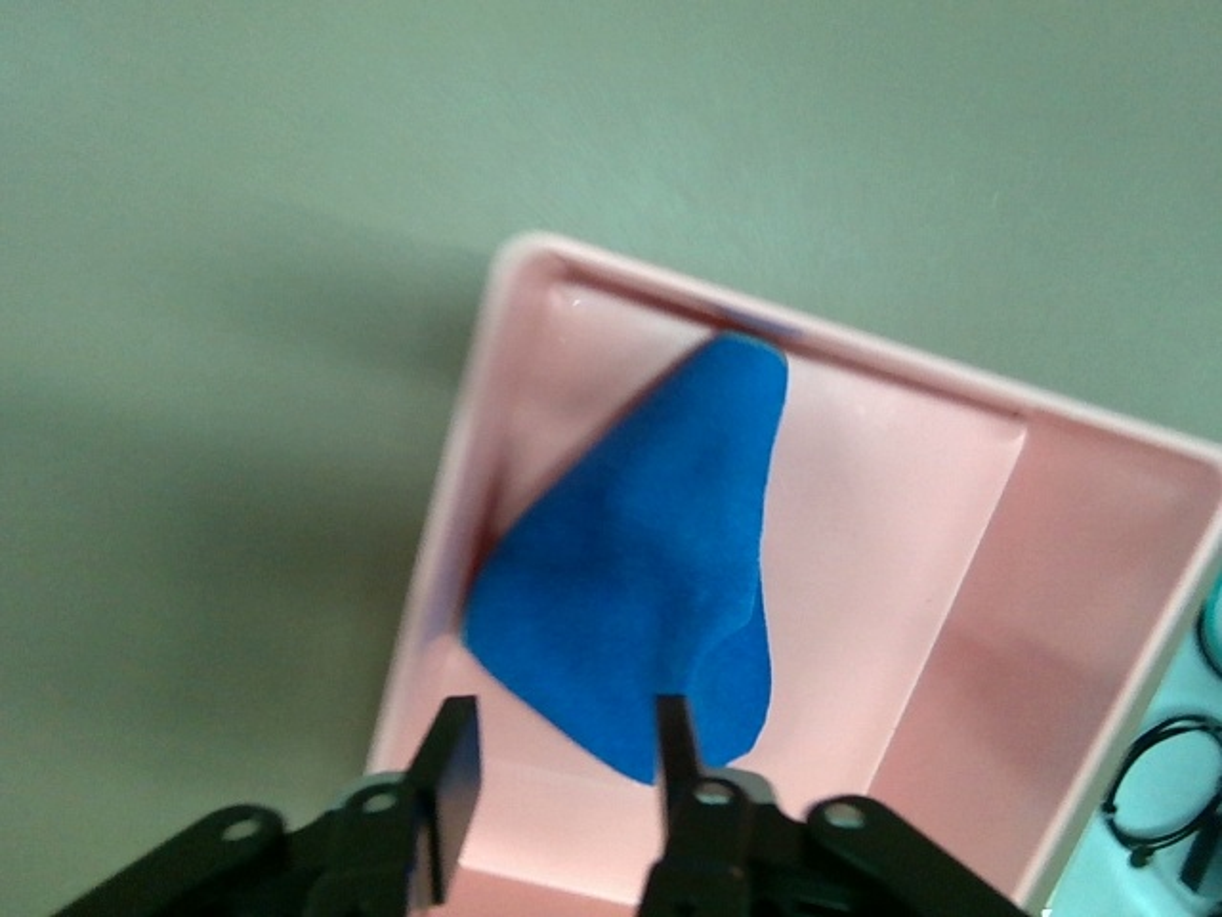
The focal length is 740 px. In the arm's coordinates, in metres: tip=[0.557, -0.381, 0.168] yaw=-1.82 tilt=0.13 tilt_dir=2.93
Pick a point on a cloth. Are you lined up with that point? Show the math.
Cloth: at (640, 566)
Going straight down, the gripper lands at: (583, 530)
Offset right in the image ≈ 0.022 m
Offset up in the image ≈ -0.010 m
Image right, in the arm's axes = (cos(yaw), sin(yaw)) = (cos(-1.82), sin(-1.82)) = (-0.247, -0.969)
Image up, in the arm's axes = (-sin(yaw), cos(yaw)) = (0.969, -0.247)
Move = offset right × image right + offset up × image up = 0.022 × (-0.247, -0.969) + (-0.010) × (0.969, -0.247) = (-0.015, -0.019) m
New position = tip + move = (0.557, -0.381) + (-0.015, -0.019) = (0.542, -0.400) m
Distance to move = √((-0.015)² + (-0.019)²) = 0.024 m
Lined up (within 0.02 m)? 0.024 ≥ 0.02, so no
